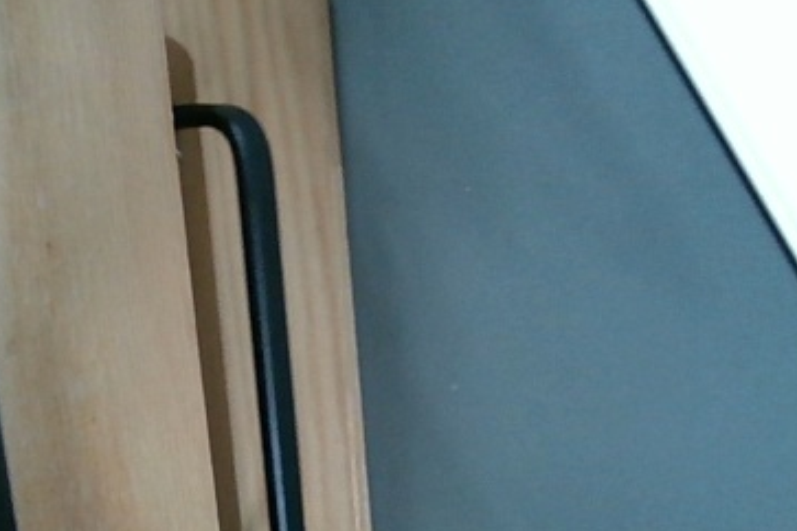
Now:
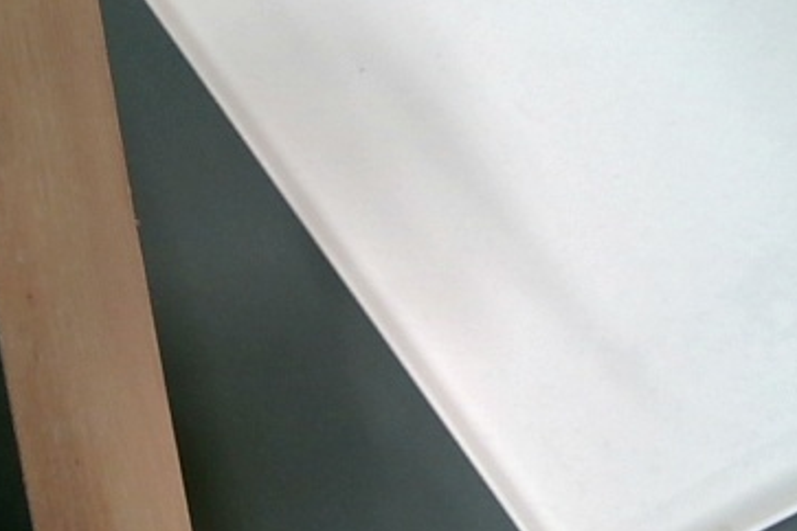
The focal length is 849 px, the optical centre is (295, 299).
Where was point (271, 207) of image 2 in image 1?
[655, 86]
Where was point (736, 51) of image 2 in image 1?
out of view
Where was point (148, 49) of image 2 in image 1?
out of view
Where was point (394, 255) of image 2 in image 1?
out of view
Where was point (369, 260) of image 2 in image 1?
[789, 166]
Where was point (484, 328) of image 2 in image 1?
out of view
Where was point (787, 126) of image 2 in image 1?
out of view
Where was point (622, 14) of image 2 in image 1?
out of view
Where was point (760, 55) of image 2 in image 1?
out of view
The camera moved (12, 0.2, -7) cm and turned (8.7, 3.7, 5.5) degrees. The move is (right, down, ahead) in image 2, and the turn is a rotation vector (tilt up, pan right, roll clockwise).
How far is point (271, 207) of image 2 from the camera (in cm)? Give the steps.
Match in image 1: (655, 86)
Lens distortion: small
Without the rotation = (655, 86) rotated by (-8.7, -3.7, -5.5) degrees = (568, 193)
Disparity in x = 568 - 271 = 297 px
Pixels from centre = 568 - 295 = 273 px
Depth = (focal length × move right - pixels from centre × move ahead) / disparity = (849 × 12 - 273 × (-7)) / 297 = (10188 - (-1911)) / 297 = 12099 / 297 = 40.7 cm
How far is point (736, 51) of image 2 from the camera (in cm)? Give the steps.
Match in image 1: out of view, so can't triangulate
Depth by eye ≈ 31.8 cm
